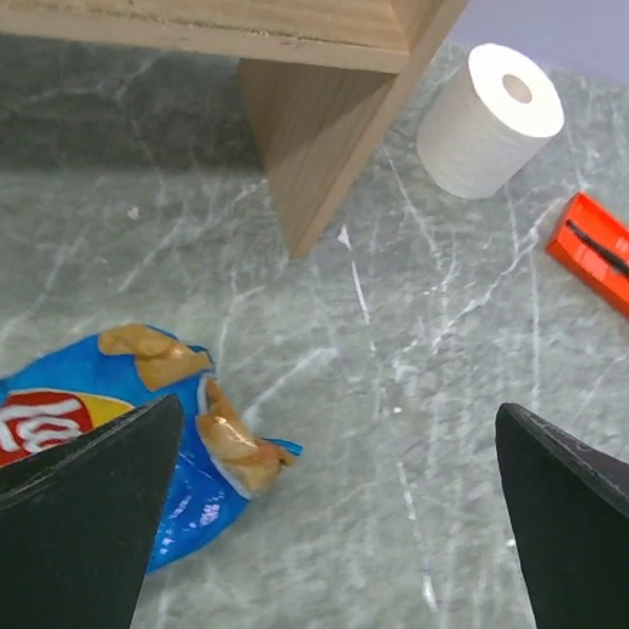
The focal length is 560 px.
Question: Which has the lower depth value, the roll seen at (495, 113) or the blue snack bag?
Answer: The blue snack bag

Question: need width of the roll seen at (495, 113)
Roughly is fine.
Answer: Approx. 0.15m

